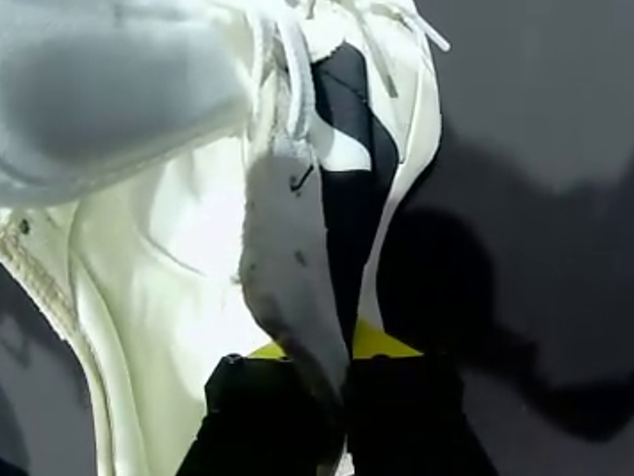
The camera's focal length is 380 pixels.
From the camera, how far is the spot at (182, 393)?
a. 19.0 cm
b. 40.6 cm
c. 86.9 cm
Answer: a
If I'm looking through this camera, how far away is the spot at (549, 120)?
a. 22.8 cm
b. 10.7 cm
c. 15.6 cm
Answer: c
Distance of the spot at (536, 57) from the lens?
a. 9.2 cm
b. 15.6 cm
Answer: b
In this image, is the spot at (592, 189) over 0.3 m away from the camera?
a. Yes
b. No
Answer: b
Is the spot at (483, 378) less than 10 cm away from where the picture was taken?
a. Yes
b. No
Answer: b
